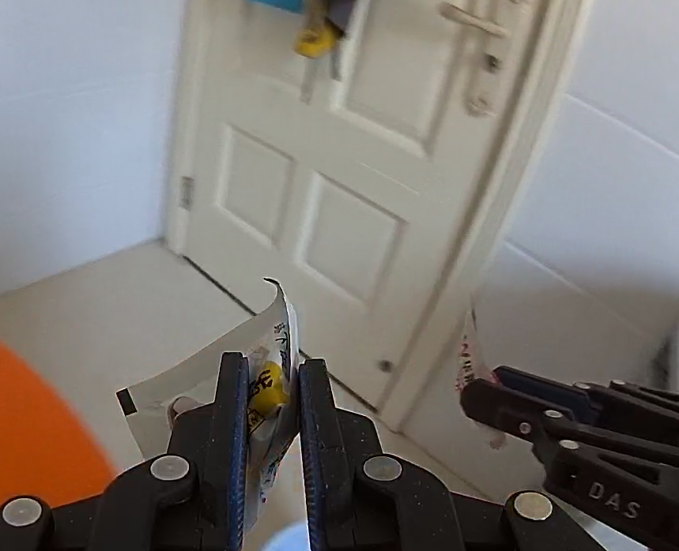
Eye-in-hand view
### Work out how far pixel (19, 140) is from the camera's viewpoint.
approx. 90.2 cm

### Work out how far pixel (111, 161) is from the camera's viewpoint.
approx. 112.5 cm

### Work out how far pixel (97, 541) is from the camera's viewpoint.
approx. 5.4 cm

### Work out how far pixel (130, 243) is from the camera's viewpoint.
approx. 134.4 cm

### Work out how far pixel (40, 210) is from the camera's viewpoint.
approx. 105.6 cm

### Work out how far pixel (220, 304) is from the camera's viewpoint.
approx. 133.7 cm

